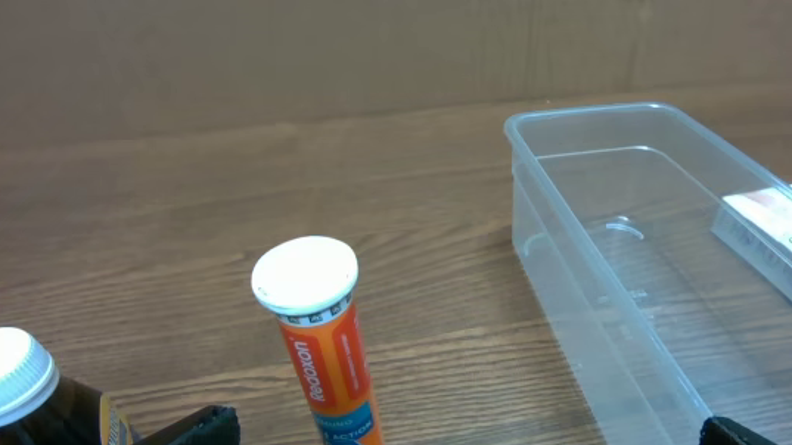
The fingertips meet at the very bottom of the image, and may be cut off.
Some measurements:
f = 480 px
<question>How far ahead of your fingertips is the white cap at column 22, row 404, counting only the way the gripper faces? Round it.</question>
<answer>about 2 inches</answer>
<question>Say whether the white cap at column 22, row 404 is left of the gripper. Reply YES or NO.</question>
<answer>YES</answer>
